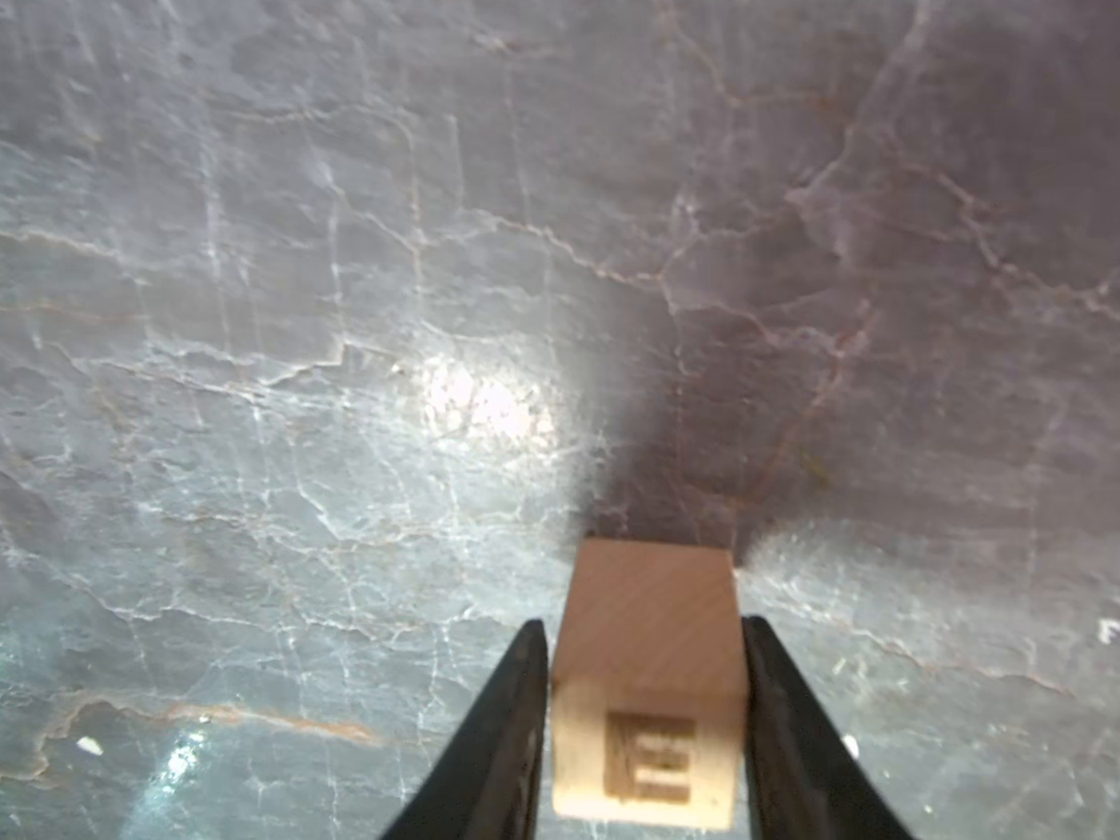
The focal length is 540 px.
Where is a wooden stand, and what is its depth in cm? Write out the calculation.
Position in the image: (648, 674)
Endpoints: (551, 675), (747, 691)
Size in the image = √((747 - 551)² + (691 - 675)²) = 197 px
True size ≈ 2.9 cm
Distance = focal length · true size / size in the image = 540 · 2.9 / 197 = 7.9 cm
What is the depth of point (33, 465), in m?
0.111
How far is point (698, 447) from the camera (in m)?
0.098
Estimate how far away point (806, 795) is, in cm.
6.1
